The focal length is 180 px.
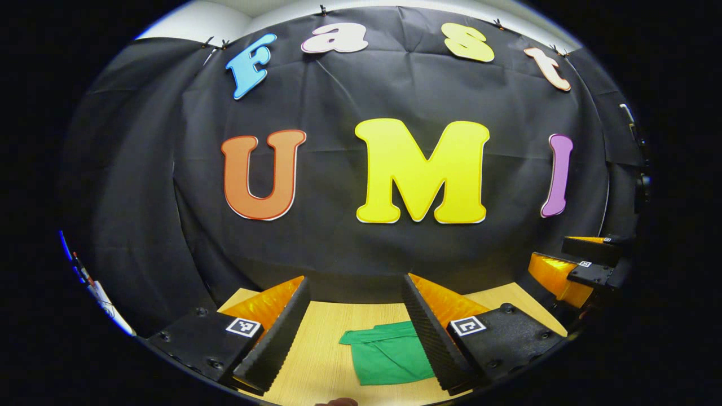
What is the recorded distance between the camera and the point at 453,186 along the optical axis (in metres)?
0.316

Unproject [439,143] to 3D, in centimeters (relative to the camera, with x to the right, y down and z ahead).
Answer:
(15.0, -13.1, 29.9)

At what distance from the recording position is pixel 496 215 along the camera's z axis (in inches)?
13.09

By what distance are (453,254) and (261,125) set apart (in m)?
0.524

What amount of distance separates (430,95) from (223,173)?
0.491 metres

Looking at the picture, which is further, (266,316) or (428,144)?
(428,144)

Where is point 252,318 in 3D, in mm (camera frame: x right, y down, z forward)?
(-63, 76, 71)

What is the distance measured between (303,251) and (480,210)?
391 mm

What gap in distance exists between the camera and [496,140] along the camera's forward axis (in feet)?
0.985

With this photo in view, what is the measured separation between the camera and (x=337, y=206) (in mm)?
329

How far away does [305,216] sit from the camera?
1.103 feet

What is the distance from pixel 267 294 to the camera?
0.341ft

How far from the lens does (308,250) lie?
347 millimetres

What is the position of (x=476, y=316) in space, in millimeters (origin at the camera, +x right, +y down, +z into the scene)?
(63, 69, 64)

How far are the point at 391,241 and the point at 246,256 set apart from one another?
346 millimetres

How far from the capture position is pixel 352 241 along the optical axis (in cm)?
33.9

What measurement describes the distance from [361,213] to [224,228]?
341mm

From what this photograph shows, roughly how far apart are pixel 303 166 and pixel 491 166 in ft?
1.284

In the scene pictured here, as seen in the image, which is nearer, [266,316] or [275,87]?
[266,316]

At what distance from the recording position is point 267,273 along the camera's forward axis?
37.2 centimetres

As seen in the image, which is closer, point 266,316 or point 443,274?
point 266,316
